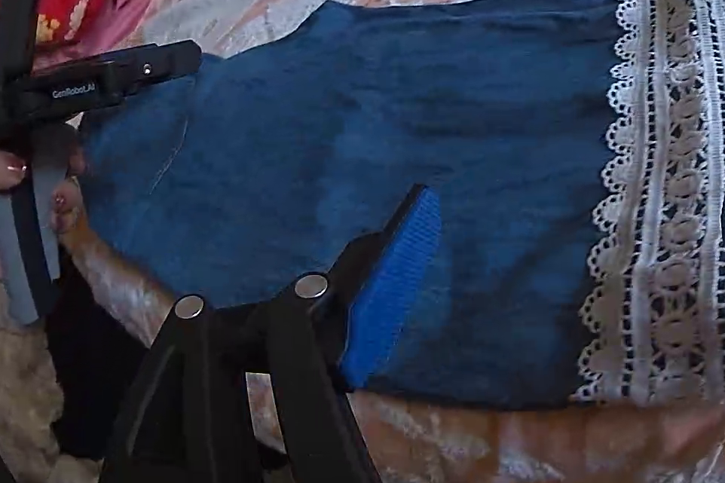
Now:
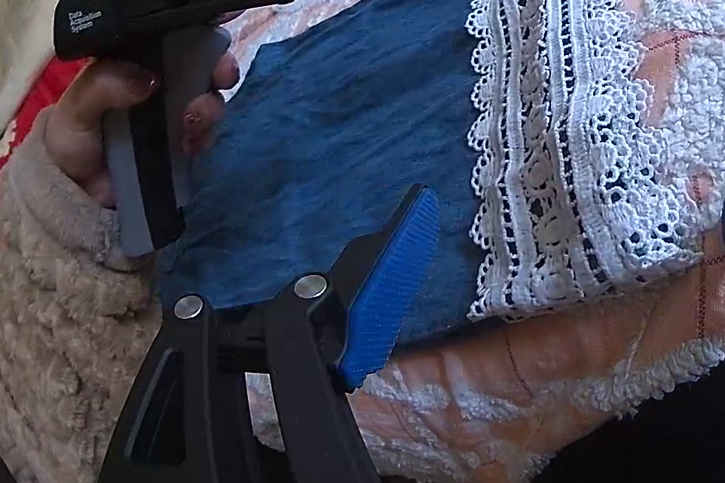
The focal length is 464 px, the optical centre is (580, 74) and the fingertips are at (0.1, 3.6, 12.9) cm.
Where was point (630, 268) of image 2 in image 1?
out of view
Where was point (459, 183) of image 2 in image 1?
[571, 256]
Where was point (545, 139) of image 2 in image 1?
[696, 250]
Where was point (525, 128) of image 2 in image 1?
[664, 228]
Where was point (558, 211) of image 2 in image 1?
[686, 316]
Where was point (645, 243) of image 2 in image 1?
out of view
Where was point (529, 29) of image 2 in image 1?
[682, 129]
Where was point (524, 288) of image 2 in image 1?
[644, 385]
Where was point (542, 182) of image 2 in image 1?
[674, 284]
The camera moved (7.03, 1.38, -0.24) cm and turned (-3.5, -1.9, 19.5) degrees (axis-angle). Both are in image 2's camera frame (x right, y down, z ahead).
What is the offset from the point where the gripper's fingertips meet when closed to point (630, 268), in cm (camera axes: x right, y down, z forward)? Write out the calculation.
In image 1: out of view, so can't triangulate
Estimated depth ≈ 11.2 cm
Right of the camera ≈ 1.3 cm
Down from the camera ≈ 5.0 cm
Offset = (right, down, depth) - fingertips = (1.3, 5.0, 11.2) - (0.1, 3.6, 12.9) = (1.2, 1.4, -1.7) cm
Between the fingers? yes
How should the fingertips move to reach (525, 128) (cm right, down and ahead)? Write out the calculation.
In image 1: (664, 228)
Lens distortion: small
With the camera's turn undone = (664, 228) rotated by (3.5, 1.9, -19.5) degrees = (720, 160)
Parallax in x = 720 - 525 = 195 px
Pixels from centre = 720 - 580 = 140 px
Depth = (focal length * move right - pixels from centre * move ahead) / parallax = (464 * 7.03 - 140 * (-0.24)) / 195 = (3261.92 - (-33.6)) / 195 = 3295.52 / 195 = 16.9 cm
Right of the camera = (x - centre x) * depth / focal length = (525 - 580) * 16.9 / 464 = -2.0 cm
Down from the camera = (y - centre y) * depth / focal length = (128 - 74) * 16.9 / 464 = 2.0 cm
Offset = (right, down, depth) - fingertips = (-2.0, 2.0, 16.9) - (0.1, 3.6, 12.9) = (-2.1, -1.6, 4.0) cm
Between the fingers? no
